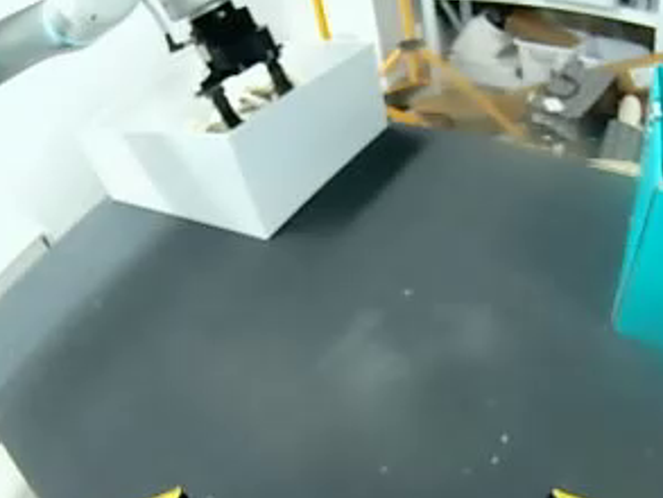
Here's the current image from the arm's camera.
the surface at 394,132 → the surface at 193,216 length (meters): 0.315
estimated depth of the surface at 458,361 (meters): 0.379
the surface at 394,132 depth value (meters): 0.702
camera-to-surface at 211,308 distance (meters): 0.496
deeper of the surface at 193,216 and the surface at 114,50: surface at 114,50
